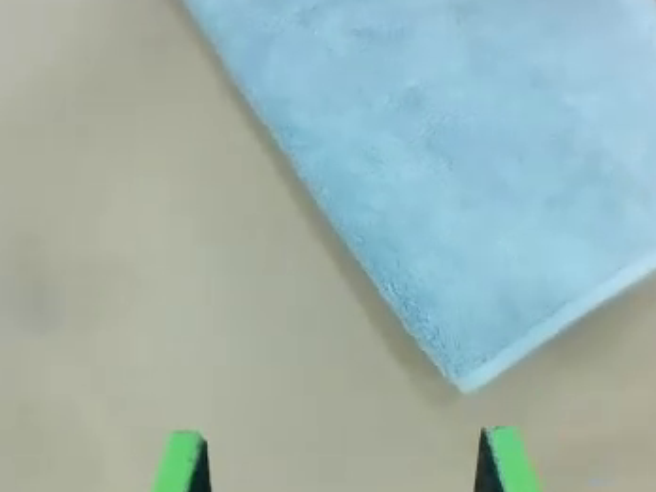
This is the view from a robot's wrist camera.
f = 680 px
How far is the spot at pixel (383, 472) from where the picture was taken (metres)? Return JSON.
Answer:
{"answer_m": 0.311}
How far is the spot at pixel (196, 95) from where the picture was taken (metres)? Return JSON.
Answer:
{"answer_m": 0.321}
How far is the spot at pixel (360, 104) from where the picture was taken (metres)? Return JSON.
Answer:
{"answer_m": 0.305}
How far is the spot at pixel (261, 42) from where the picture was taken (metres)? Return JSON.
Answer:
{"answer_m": 0.313}
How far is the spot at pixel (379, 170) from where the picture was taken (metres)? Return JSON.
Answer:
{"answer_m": 0.304}
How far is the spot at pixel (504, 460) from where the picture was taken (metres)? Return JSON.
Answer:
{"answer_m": 0.123}
